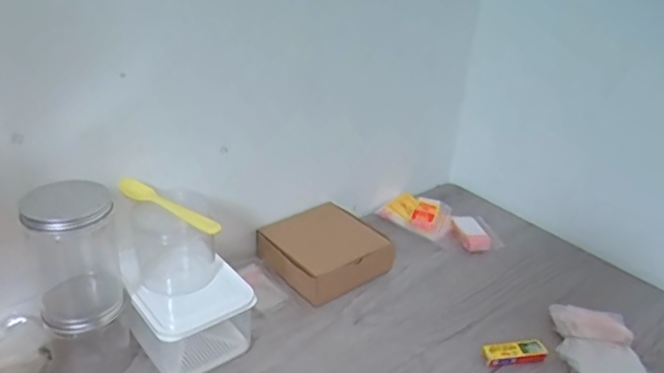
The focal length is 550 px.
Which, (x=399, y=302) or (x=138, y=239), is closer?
(x=138, y=239)

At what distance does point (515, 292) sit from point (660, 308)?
0.832 feet

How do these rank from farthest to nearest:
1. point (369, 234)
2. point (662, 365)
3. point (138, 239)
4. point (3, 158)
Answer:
point (369, 234) > point (662, 365) > point (138, 239) > point (3, 158)

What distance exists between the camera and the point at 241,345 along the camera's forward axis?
2.393 ft

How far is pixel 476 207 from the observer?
117.3 centimetres

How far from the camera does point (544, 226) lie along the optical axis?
1013mm

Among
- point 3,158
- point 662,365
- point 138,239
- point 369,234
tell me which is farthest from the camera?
point 369,234

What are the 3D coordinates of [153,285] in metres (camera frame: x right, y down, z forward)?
(-0.225, 0.124, 0.696)

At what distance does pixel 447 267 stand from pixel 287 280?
271 millimetres

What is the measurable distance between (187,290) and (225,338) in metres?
0.083

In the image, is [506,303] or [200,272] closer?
[200,272]

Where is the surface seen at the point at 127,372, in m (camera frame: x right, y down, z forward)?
(-0.256, 0.233, 0.692)

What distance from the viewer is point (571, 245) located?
1017 millimetres

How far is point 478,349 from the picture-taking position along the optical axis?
2.464 ft

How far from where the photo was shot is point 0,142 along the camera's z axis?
590mm

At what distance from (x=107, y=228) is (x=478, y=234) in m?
0.649

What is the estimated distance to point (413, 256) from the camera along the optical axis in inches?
37.15

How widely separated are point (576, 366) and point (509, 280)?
0.560 feet

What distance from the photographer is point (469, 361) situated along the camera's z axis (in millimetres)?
733

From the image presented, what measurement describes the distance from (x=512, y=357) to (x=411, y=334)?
137mm

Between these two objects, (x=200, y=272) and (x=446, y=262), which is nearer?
(x=200, y=272)

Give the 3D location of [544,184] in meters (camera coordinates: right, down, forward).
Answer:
(0.343, -0.004, 0.891)

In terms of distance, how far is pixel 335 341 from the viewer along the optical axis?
2.464ft
